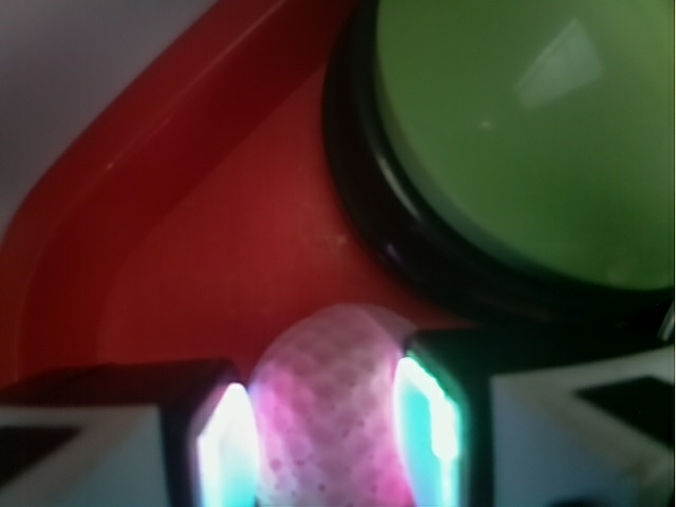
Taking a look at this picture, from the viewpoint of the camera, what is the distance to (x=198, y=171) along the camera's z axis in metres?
0.08

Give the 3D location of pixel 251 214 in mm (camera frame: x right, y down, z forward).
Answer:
(-16, -10, 79)

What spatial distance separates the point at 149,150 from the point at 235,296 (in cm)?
3.7

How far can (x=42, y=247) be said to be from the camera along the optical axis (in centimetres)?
7.4

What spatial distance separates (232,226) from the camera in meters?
0.08

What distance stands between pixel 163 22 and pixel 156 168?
38 mm

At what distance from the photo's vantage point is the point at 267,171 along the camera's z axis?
0.259ft

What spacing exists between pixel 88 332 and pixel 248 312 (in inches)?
1.53

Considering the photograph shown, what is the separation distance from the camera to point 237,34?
7.4 cm

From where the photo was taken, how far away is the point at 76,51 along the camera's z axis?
0.08 metres

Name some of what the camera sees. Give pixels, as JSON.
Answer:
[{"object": "pink ball", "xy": [327, 417]}]

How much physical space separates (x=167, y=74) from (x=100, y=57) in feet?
0.08

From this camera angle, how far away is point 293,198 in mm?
78

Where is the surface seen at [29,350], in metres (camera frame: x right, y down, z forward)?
(-0.067, 0.021, 0.074)

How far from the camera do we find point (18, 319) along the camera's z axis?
7.4cm
